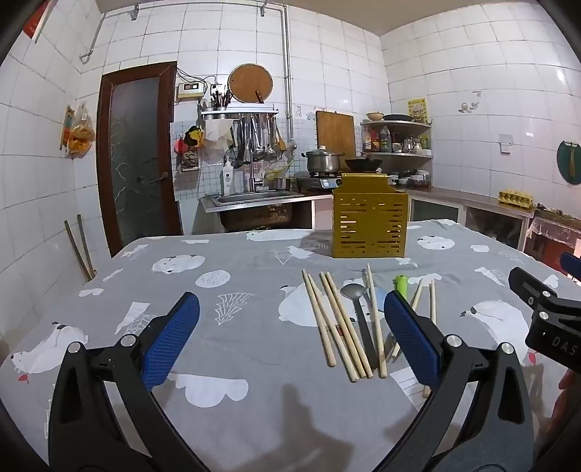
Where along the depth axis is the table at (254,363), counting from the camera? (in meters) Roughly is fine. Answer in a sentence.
It's 0.2 metres away.
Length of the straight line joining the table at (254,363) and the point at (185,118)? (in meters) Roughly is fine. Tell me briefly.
About 1.7 metres, straight-line.
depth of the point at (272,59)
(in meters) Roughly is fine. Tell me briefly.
Looks like 1.5 metres.
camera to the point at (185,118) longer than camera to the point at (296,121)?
No.
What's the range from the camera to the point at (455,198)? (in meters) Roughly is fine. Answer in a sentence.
It's 1.3 metres away.
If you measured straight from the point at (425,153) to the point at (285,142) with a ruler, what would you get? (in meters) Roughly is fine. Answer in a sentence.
I get 1.4 metres.
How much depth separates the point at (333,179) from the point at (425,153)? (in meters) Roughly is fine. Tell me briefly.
By about 0.4 metres.
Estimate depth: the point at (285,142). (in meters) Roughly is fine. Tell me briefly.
About 1.7 metres from the camera.
